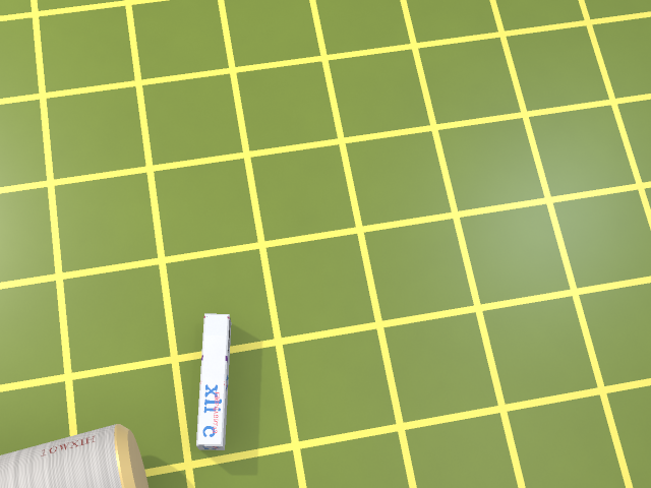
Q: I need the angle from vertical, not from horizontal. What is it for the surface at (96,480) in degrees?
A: ~86 degrees
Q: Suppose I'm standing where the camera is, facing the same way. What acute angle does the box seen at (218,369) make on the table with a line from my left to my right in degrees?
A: ~89 degrees
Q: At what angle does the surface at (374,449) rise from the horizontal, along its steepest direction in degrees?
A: ~0 degrees
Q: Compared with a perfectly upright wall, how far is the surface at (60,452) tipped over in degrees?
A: ~47 degrees
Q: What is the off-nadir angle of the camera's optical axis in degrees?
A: ~19 degrees
